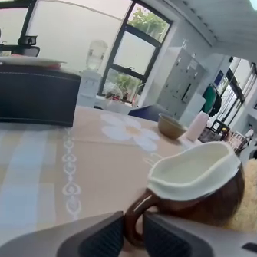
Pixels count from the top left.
Pixel (190, 130) sits deeper in the scene than pixel (104, 244), by 399 millimetres.
The picture puts pixel (113, 230) at a depth of 65 millimetres.
In camera coordinates, pixel (83, 55) has a depth of 2075 millimetres.
Measured from the camera, pixel (85, 213) is 88 millimetres away.
Seen from the camera, pixel (87, 225) lies at a depth of 57 millimetres.
Pixel (85, 213) and pixel (104, 244) sit about 44 millimetres from each other.
